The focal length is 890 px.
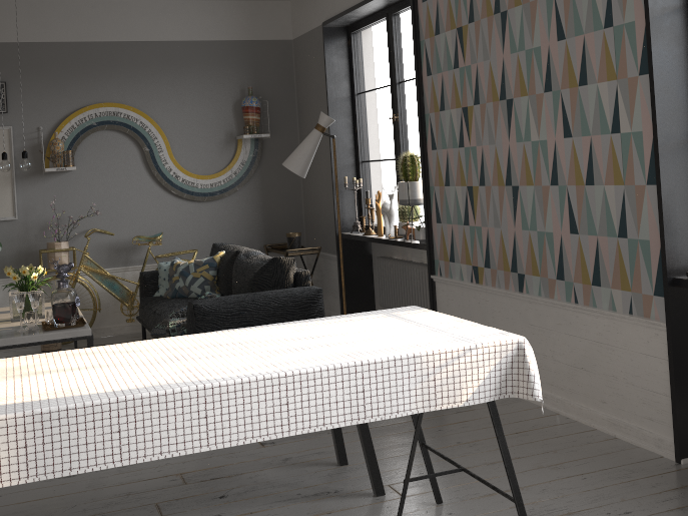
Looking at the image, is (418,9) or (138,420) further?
(418,9)

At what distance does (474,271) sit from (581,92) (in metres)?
1.55

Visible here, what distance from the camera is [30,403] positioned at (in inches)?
95.6

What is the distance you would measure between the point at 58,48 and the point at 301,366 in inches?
234

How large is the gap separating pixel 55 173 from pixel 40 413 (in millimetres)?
5767

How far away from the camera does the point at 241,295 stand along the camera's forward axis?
570cm

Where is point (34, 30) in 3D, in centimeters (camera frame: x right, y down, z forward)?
(-270, -198, 757)

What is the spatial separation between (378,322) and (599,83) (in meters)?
1.74

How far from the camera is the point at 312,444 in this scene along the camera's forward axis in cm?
452

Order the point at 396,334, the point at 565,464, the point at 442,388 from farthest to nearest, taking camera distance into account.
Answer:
the point at 565,464 > the point at 396,334 > the point at 442,388

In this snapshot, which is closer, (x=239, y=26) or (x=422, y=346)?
(x=422, y=346)

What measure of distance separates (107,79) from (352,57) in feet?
7.26

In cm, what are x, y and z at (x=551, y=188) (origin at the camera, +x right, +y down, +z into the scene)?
(108, -36, 462)

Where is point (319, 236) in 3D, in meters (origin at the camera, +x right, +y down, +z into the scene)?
(-0.22, -0.20, 8.18)

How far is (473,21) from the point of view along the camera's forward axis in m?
5.17

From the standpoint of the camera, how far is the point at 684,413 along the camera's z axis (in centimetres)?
391

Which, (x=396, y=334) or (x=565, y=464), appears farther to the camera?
(x=565, y=464)

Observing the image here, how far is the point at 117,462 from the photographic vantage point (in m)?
2.43

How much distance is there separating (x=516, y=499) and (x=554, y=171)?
2.11m

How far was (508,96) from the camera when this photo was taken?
4.91m

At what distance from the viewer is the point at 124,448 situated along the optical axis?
2.43 meters

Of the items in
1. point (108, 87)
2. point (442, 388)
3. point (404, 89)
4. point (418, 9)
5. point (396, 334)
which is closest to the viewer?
point (442, 388)

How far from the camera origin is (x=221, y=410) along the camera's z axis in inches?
99.3
